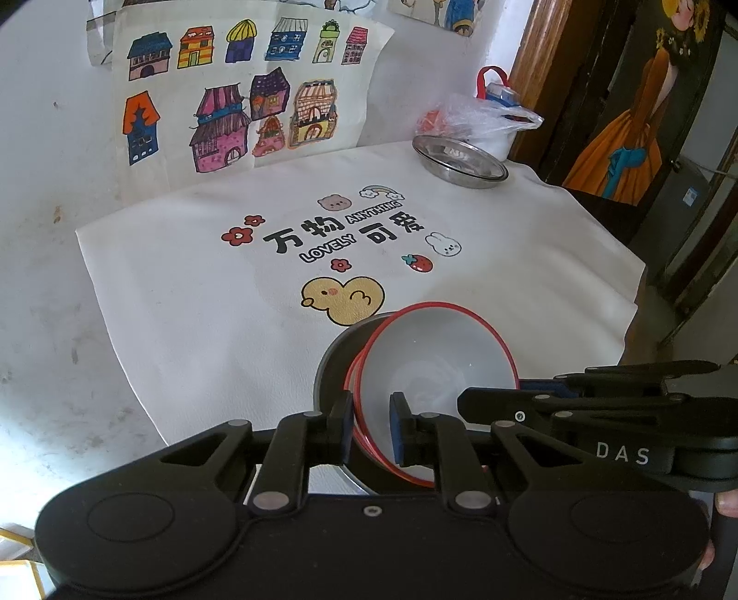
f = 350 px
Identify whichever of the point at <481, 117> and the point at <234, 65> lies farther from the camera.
The point at <481, 117>.
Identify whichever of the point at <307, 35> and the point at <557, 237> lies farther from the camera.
The point at <557, 237>.
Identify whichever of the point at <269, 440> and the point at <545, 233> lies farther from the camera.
The point at <545, 233>.
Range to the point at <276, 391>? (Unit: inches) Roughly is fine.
About 9 inches.
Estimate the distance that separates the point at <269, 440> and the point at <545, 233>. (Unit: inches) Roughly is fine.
About 19 inches.
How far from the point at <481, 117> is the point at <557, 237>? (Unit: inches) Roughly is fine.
About 10 inches.
